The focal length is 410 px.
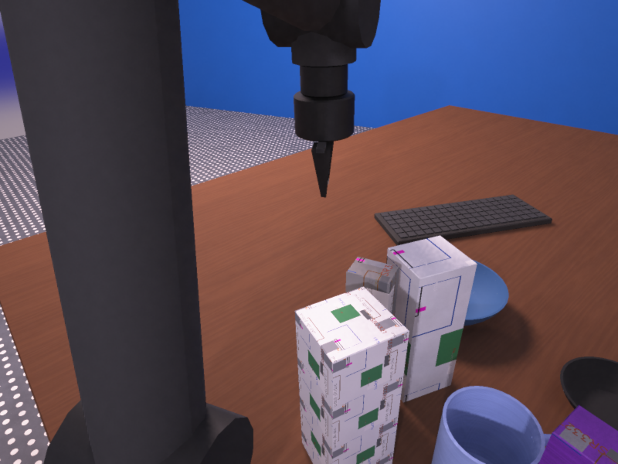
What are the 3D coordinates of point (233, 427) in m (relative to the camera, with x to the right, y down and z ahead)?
(-0.057, 0.149, 0.312)

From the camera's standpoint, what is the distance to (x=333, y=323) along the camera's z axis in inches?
13.92

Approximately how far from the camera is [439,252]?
0.456 metres

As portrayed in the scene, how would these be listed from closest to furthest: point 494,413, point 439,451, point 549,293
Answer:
point 439,451, point 494,413, point 549,293

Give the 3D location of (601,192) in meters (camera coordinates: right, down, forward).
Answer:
(0.730, -0.099, 1.022)

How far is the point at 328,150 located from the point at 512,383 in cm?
38.5

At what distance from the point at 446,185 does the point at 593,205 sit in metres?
0.335

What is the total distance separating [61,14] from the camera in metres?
0.175

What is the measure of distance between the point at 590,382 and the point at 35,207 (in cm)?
279.8

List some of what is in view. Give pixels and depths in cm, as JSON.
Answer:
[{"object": "box", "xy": [431, 310], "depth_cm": 44.5}, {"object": "keyboard", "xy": [460, 219], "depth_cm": 88.7}]

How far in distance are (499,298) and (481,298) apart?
0.036 metres

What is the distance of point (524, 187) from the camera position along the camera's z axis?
3.470ft

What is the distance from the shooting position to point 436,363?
496 mm

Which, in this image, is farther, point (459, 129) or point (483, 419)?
point (459, 129)

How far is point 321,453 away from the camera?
40.7 centimetres

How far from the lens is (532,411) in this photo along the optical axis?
0.496 meters

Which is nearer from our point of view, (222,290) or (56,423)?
(56,423)

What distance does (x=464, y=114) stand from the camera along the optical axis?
1695mm
